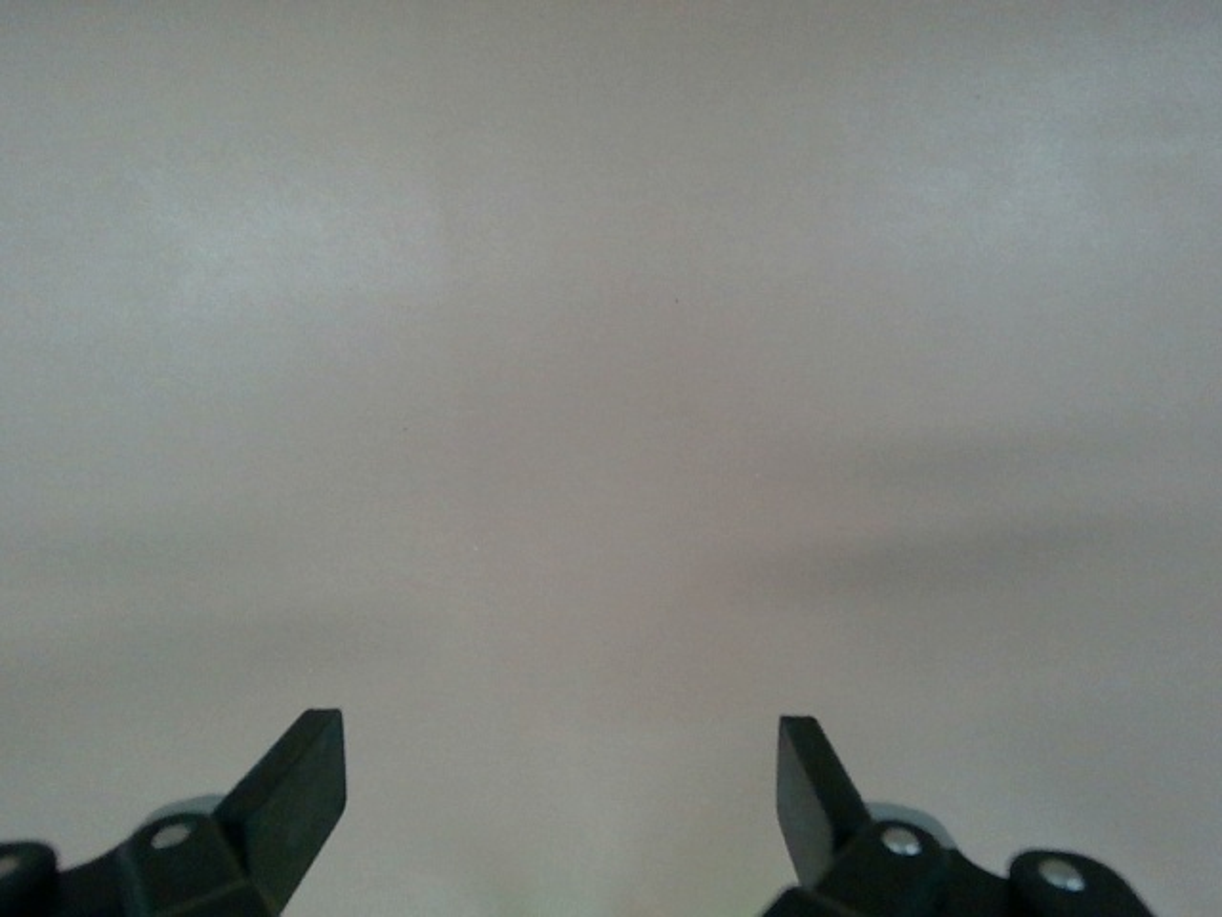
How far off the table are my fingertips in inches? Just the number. 15.4
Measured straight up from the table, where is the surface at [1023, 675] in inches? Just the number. 0.0
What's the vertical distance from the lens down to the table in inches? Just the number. 21.2
